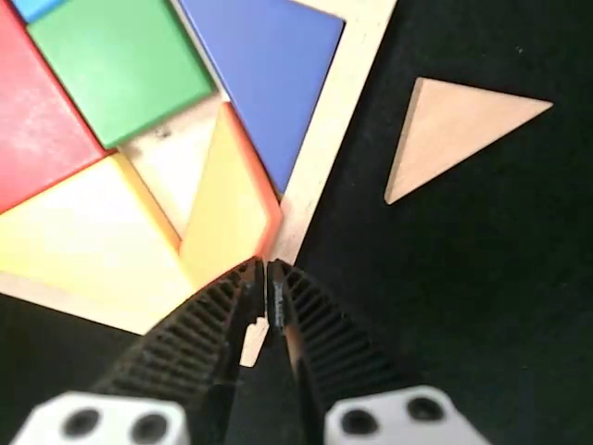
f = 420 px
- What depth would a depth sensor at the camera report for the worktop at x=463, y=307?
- 13.9 cm
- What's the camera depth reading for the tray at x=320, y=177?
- 12.4 cm
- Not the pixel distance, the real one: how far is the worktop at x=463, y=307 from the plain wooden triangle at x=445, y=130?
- 6.0 cm
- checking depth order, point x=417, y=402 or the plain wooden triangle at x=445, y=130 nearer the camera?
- Point x=417, y=402
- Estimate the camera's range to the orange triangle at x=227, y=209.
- 12.5 cm
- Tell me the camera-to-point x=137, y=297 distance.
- 13.8 cm
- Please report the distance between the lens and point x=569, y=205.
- 12.5 cm
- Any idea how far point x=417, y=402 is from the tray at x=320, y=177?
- 6.6 cm
